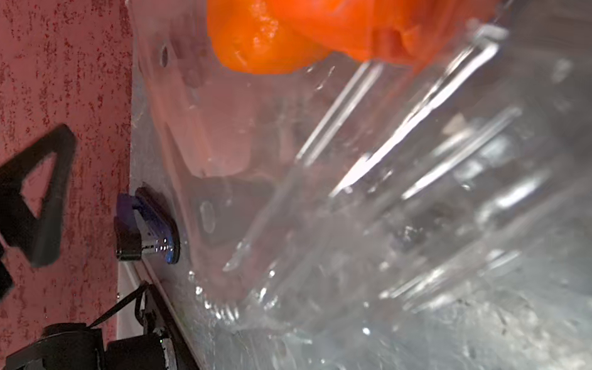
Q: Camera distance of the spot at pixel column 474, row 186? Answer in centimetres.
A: Roughly 16.0 cm
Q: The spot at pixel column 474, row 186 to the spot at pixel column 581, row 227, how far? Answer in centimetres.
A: Roughly 3.3 cm
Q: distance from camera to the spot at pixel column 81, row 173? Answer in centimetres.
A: Roughly 61.1 cm
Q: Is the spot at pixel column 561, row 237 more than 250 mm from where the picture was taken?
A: Nope
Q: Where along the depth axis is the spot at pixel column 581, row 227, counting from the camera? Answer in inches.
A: Roughly 5.3 in
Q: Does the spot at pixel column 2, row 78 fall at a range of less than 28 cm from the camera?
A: Nope
